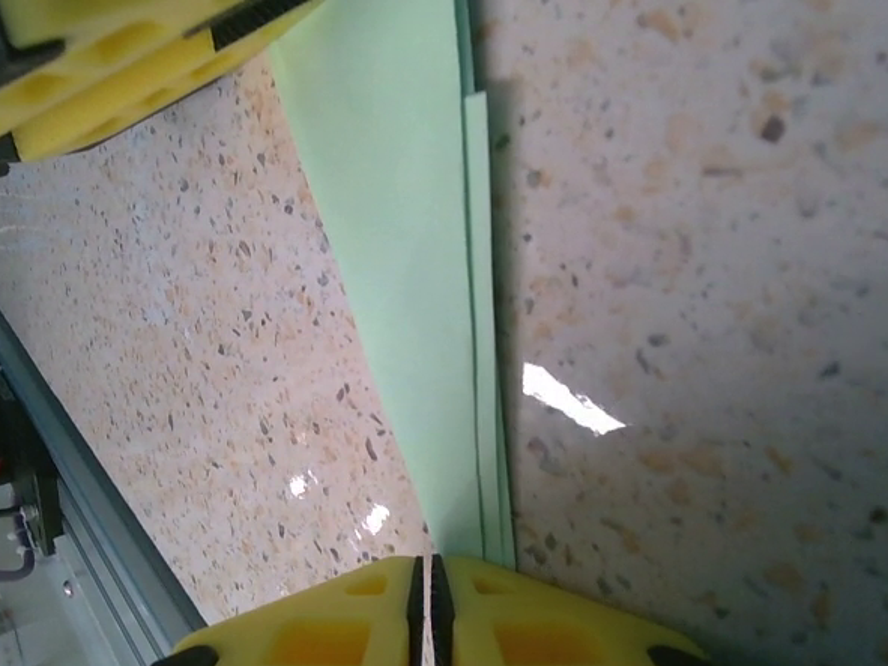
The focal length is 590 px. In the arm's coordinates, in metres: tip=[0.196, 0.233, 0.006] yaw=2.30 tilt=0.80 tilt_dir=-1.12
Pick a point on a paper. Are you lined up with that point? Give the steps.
Paper: pixel (370, 86)
Where the gripper would land if lowered straight down: (456, 569)
Error right in the image ~ -0.010 m
Error up in the image ~ 0.073 m
Image right, in the arm's axes = (cos(yaw), sin(yaw)) = (cos(2.30), sin(2.30)) = (-0.666, 0.746)
Image up, in the arm's axes = (-sin(yaw), cos(yaw)) = (-0.746, -0.666)
Move = error right * image right + error up * image up = -0.010 * (-0.666, 0.746) + 0.073 * (-0.746, -0.666) = (-0.048, -0.056) m
New position = tip + move = (0.196, 0.233) + (-0.048, -0.056) = (0.148, 0.177) m
Length of the move = sqrt((-0.048)**2 + (-0.056)**2) = 0.074 m
Lined up (within 0.02 m)? 0.074 >= 0.02, so no
